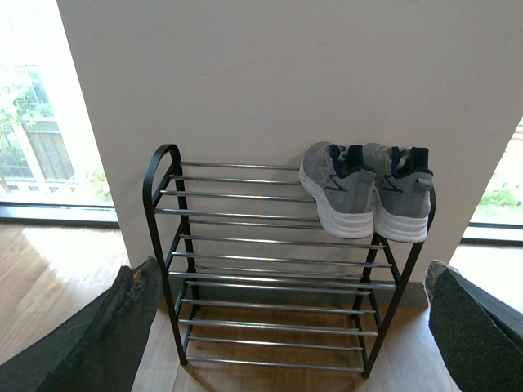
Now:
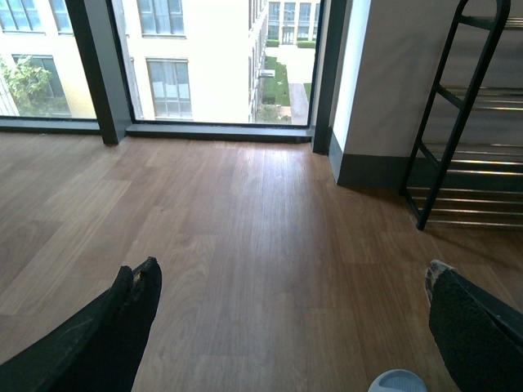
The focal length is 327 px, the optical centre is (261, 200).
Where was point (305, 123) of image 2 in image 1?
hidden
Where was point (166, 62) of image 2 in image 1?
hidden
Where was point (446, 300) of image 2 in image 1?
on the gripper
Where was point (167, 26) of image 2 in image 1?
hidden
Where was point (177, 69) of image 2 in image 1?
hidden
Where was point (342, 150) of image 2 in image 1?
hidden
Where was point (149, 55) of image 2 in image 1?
hidden
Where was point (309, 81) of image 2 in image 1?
hidden
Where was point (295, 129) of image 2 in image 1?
hidden
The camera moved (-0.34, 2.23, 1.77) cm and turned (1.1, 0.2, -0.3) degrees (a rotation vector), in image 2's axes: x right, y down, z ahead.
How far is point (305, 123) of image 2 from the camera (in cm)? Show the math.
Match in image 1: hidden, so can't triangulate
Depth by eye ≈ 147.1 cm
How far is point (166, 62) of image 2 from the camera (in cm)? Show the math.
Match in image 1: hidden, so can't triangulate
Depth by eye ≈ 131.4 cm
